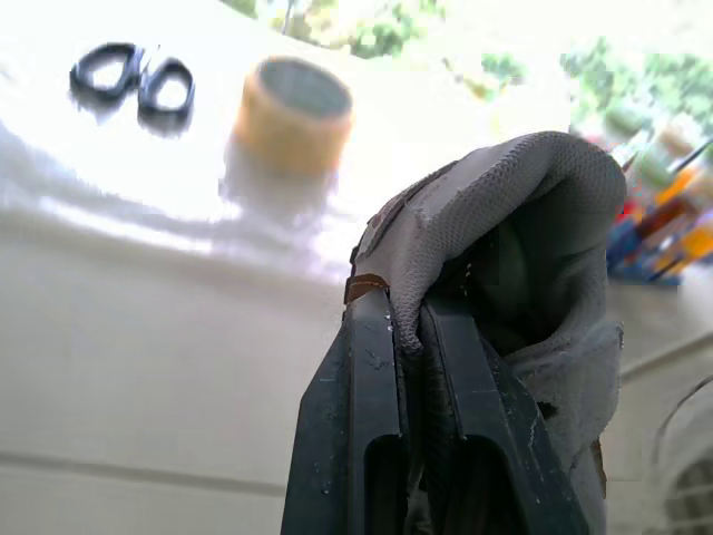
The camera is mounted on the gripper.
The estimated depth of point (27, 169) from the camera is 27.3 cm.
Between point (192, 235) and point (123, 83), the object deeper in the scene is point (123, 83).
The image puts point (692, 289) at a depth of 49.0 cm.
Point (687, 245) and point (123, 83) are 51.2 cm apart.
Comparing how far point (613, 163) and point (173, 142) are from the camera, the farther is point (173, 142).
